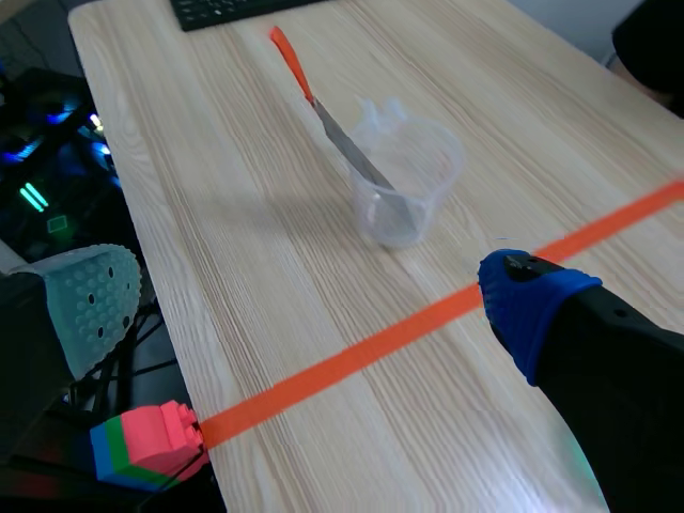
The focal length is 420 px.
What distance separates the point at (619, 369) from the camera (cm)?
7.0 cm, roughly.
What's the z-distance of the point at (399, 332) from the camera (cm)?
It's roughly 34.0 cm from the lens.
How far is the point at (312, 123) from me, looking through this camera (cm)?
It's 47.8 cm away.
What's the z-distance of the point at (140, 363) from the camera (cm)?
Looks like 51.4 cm.
